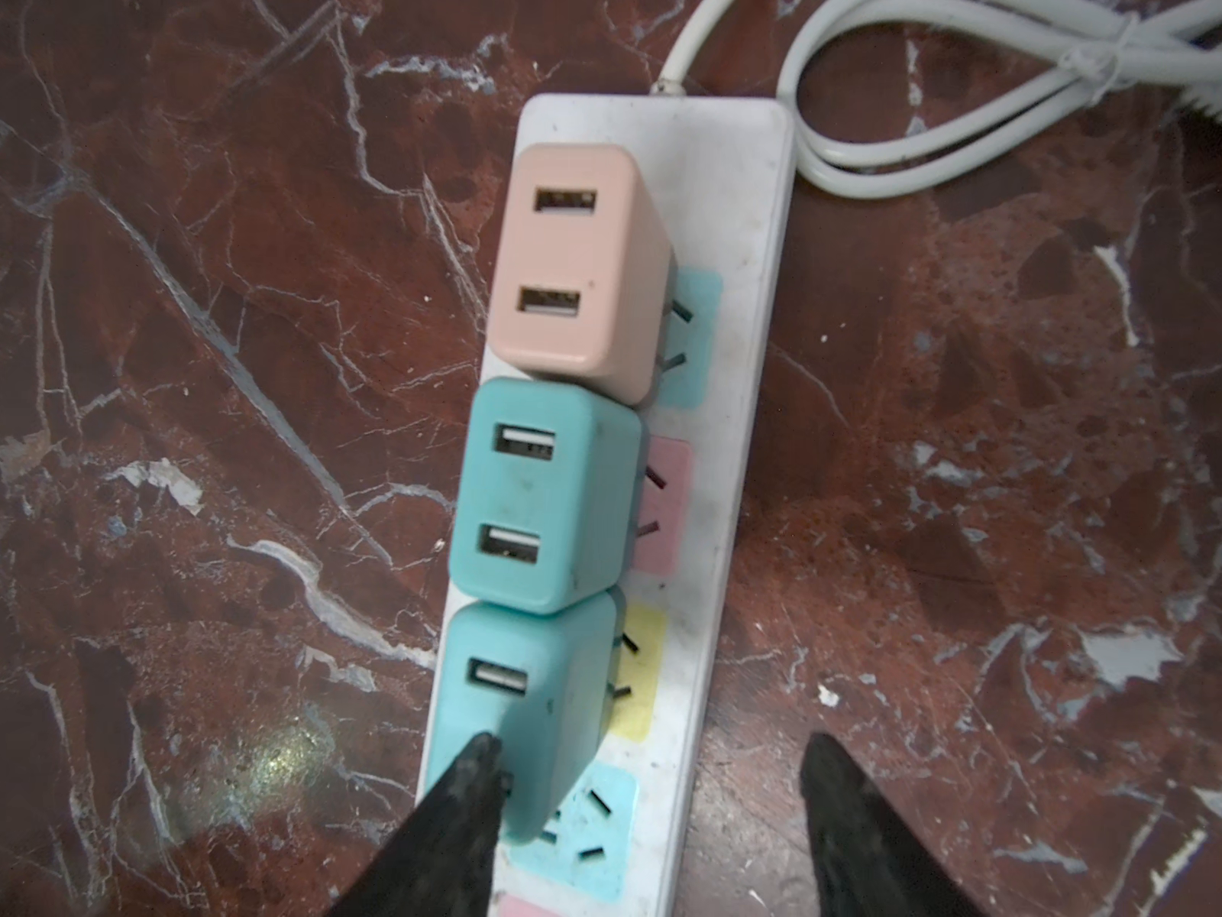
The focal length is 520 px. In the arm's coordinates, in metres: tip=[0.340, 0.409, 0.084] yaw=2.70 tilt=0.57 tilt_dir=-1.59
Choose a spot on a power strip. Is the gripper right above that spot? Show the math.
Power strip: at (733, 398)
Where the gripper would land: (682, 674)
Offset right in the picture ≈ 0.014 m
Offset up in the picture ≈ 0.068 m
Picture right, in the arm's axes = (cos(yaw), sin(yaw)) = (cos(2.70), sin(2.70)) = (-0.904, 0.427)
Picture up, in the arm's axes = (-sin(yaw), cos(yaw)) = (-0.427, -0.904)
Move = offset right * picture right + offset up * picture up = 0.014 * (-0.904, 0.427) + 0.068 * (-0.427, -0.904) = (-0.042, -0.055) m
Target = tip + move = (0.340, 0.409) + (-0.042, -0.055) = (0.298, 0.354) m
Length of the move = sqrt((-0.042)^2 + (-0.055)^2) = 0.069 m
Lined up (within 0.02 m)? 0.069 >= 0.02, so no
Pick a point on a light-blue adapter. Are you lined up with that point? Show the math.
Light-blue adapter: at (537, 698)
Where the gripper would land: (682, 674)
Offset right in the picture ≈ -0.019 m
Offset up in the picture ≈ 0.010 m (as if seen from straight overhead; perspective puts the point's pixel below the landing spot)
Picture right, in the arm's axes = (cos(yaw), sin(yaw)) = (cos(2.70), sin(2.70)) = (-0.904, 0.427)
Picture up, in the arm's axes = (-sin(yaw), cos(yaw)) = (-0.427, -0.904)
Move = offset right * picture right + offset up * picture up = -0.019 * (-0.904, 0.427) + 0.010 * (-0.427, -0.904) = (0.013, -0.017) m
Target = tip + move = (0.340, 0.409) + (0.013, -0.017) = (0.353, 0.392) m
Length of the move = sqrt(0.013^2 + (-0.017)^2) = 0.021 m
Lined up (within 0.02 m)? 0.021 >= 0.02, so no
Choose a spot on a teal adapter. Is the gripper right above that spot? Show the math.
Teal adapter: at (544, 491)
Where the gripper would land: (682, 674)
Offset right in the picture ≈ -0.017 m
Offset up in the picture ≈ 0.045 m
Picture right, in the arm's axes = (cos(yaw), sin(yaw)) = (cos(2.70), sin(2.70)) = (-0.904, 0.427)
Picture up, in the arm's axes = (-sin(yaw), cos(yaw)) = (-0.427, -0.904)
Move = offset right * picture right + offset up * picture up = -0.017 * (-0.904, 0.427) + 0.045 * (-0.427, -0.904) = (-0.004, -0.048) m
Target = tip + move = (0.340, 0.409) + (-0.004, -0.048) = (0.336, 0.361) m
Length of the move = sqrt((-0.004)^2 + (-0.048)^2) = 0.048 m
Lined up (within 0.02 m)? 0.048 >= 0.02, so no
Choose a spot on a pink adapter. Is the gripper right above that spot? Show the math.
Pink adapter: at (575, 262)
Where the gripper would land: (682, 674)
Offset right in the picture ≈ -0.011 m
Offset up in the picture ≈ 0.084 m
Picture right, in the arm's axes = (cos(yaw), sin(yaw)) = (cos(2.70), sin(2.70)) = (-0.904, 0.427)
Picture up, in the arm's axes = (-sin(yaw), cos(yaw)) = (-0.427, -0.904)
Move = offset right * picture right + offset up * picture up = -0.011 * (-0.904, 0.427) + 0.084 * (-0.427, -0.904) = (-0.026, -0.081) m
Target = tip + move = (0.340, 0.409) + (-0.026, -0.081) = (0.314, 0.328) m
Length of the move = sqrt((-0.026)^2 + (-0.081)^2) = 0.085 m
Lined up (within 0.02 m)? 0.085 >= 0.02, so no
